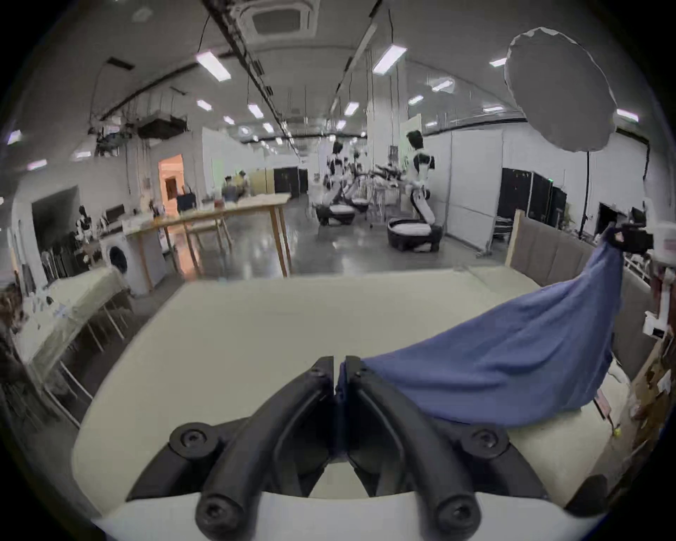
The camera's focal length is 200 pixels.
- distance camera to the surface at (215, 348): 540 mm.
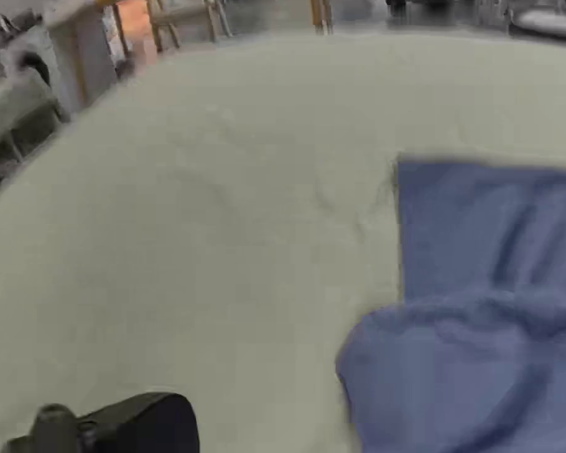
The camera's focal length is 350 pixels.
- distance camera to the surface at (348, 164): 410 mm.
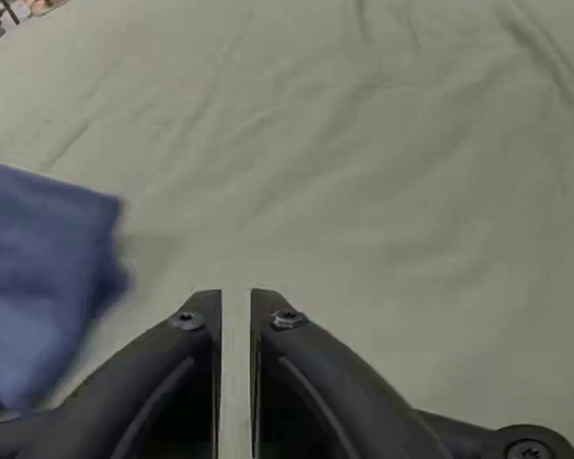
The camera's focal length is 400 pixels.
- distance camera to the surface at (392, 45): 330 mm.
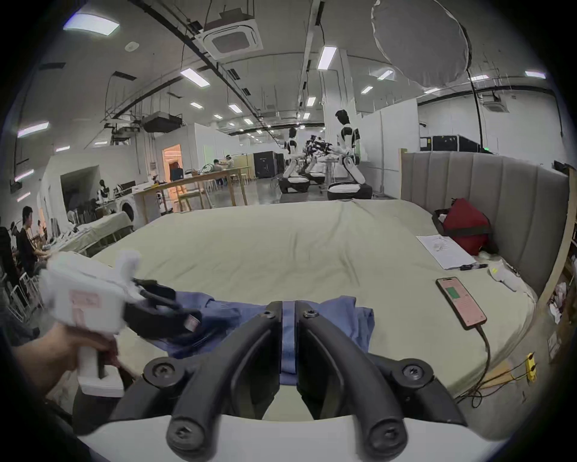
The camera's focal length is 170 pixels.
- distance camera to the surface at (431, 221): 620 mm.
